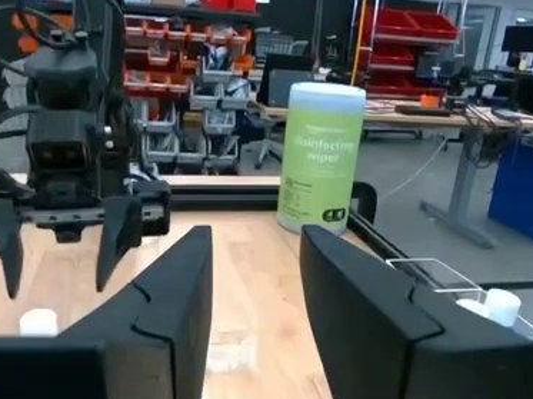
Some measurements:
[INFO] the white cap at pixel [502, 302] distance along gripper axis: 199 mm.
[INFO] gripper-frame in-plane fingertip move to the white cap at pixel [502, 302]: Right 214 mm, then down 169 mm.
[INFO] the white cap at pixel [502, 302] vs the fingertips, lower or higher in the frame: Lower.
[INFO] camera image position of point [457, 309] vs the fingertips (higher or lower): Lower.
